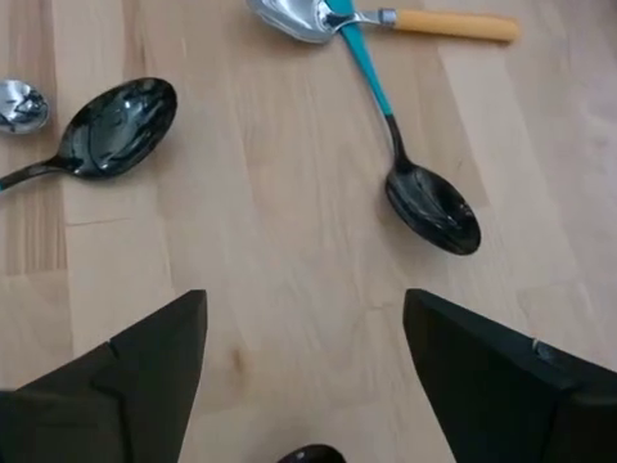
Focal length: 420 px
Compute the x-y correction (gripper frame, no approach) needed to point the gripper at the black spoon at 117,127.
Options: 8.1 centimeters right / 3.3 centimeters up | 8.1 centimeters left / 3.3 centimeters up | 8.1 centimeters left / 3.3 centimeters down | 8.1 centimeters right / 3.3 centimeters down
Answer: 8.1 centimeters left / 3.3 centimeters up
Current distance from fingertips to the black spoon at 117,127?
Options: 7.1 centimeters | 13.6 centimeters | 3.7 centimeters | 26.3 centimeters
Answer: 13.6 centimeters
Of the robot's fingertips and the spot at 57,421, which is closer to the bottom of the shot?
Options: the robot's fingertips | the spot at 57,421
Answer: the spot at 57,421
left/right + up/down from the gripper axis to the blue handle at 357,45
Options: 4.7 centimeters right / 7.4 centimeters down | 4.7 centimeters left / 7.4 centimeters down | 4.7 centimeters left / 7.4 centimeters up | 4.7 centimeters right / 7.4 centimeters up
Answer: 4.7 centimeters right / 7.4 centimeters up
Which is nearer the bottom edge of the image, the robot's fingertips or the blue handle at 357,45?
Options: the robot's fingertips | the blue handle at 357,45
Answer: the robot's fingertips
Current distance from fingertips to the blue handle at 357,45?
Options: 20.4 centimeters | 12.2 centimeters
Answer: 20.4 centimeters
